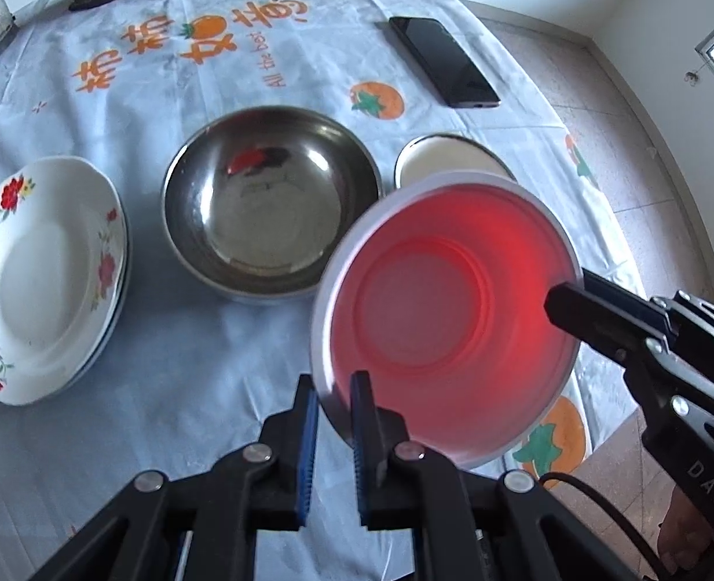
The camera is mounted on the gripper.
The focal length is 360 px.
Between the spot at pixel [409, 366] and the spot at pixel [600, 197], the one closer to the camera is the spot at pixel [409, 366].
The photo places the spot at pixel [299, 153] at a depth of 212 mm.
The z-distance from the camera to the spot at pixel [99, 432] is 178 mm.
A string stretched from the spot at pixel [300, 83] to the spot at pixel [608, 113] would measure 2761 mm.
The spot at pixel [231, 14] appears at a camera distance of 303 mm.
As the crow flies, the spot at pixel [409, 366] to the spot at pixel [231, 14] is 421 mm.
